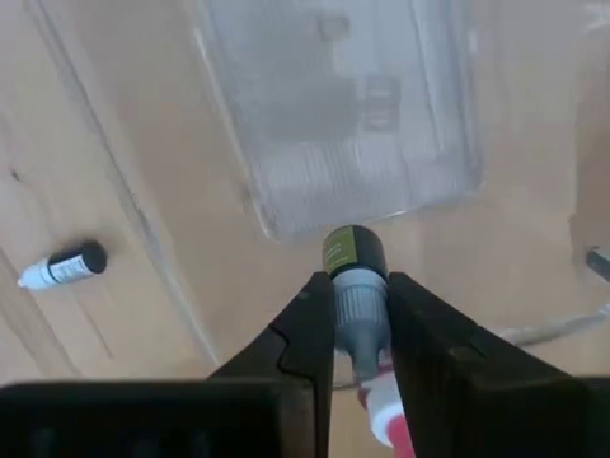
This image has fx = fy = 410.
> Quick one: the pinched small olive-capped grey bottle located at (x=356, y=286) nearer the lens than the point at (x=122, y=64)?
yes
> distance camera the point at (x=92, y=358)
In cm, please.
27.2 cm
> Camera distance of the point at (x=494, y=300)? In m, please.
0.254 m
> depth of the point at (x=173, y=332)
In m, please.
0.265 m
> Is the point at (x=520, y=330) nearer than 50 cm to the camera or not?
yes
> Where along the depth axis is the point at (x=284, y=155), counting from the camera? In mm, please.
219 mm
